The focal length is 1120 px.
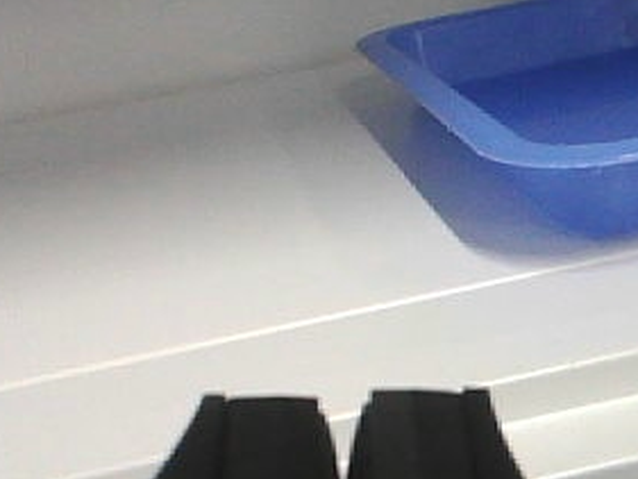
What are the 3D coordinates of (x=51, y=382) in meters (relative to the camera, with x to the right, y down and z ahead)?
(-0.068, 0.036, 0.289)

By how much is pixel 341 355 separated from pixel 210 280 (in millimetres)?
74

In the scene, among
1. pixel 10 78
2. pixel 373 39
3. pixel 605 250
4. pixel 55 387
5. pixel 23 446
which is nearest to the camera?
pixel 23 446

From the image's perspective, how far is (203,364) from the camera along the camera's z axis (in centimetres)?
28.4

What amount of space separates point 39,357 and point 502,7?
0.304 meters

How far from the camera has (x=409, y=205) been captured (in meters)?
0.370

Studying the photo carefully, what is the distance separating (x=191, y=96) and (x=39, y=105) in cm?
8.5

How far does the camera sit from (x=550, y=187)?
0.297m

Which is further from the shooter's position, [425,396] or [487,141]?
[487,141]

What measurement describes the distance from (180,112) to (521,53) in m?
0.174

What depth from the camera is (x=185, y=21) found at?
61.5 cm

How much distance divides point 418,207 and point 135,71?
299mm

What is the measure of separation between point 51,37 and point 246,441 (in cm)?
53.6

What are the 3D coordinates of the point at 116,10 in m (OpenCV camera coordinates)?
(-0.110, -0.125, 0.607)

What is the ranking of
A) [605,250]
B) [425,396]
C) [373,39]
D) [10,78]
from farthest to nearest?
[10,78], [373,39], [605,250], [425,396]

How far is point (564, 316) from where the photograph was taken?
0.900 feet

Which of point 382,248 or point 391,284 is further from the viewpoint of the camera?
point 382,248

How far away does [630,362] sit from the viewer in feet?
0.807

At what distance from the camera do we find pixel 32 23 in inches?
23.72

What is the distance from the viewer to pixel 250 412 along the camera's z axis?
110 millimetres

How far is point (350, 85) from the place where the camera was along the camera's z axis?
0.559 meters

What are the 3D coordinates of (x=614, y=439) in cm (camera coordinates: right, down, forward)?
(6.0, 4.1, 22.9)

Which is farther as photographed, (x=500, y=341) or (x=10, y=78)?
(x=10, y=78)
